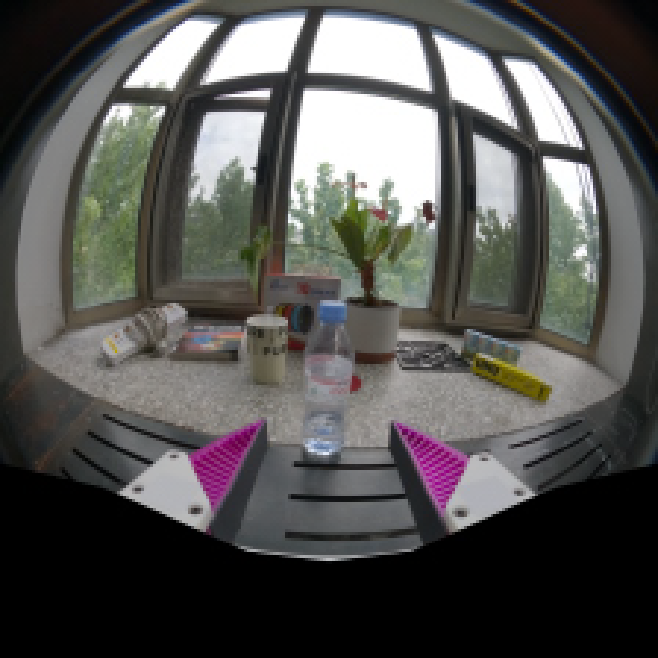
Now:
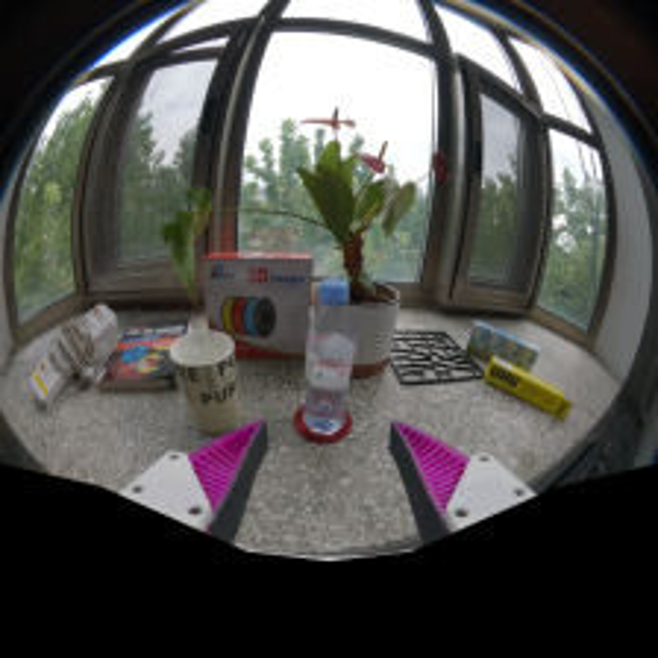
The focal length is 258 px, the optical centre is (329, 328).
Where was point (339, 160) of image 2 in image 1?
[357, 211]
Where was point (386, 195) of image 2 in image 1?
[391, 235]
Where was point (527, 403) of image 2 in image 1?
[509, 389]
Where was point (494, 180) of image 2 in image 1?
[492, 216]
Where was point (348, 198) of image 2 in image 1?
[361, 239]
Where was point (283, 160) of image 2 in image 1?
[319, 203]
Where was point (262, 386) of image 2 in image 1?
[301, 363]
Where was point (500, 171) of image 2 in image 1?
[497, 205]
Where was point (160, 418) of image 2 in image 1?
[224, 374]
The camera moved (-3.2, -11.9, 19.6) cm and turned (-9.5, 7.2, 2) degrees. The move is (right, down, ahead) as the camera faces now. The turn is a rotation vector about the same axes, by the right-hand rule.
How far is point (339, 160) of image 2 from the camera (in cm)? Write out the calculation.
In image 1: (357, 211)
Lens distortion: too large to triangulate
Depth by eye ≈ 41.2 cm
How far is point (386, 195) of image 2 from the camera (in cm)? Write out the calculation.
In image 1: (391, 235)
Lens distortion: too large to triangulate
Depth by eye ≈ 46.5 cm
